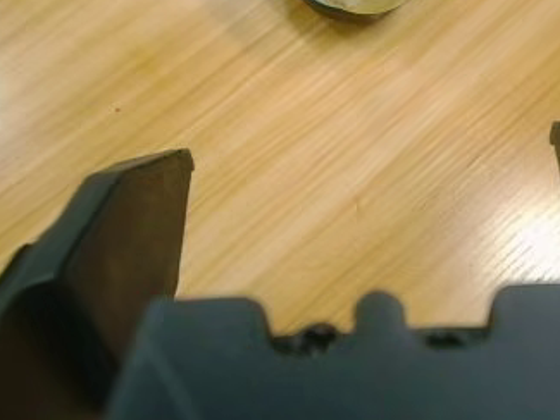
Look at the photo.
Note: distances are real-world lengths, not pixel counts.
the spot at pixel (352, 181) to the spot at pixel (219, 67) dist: 0.11 metres
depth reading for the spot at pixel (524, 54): 0.28 metres
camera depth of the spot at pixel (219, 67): 0.31 metres
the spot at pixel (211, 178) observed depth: 0.29 metres
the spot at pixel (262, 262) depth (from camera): 0.27 metres
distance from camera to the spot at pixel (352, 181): 0.28 metres
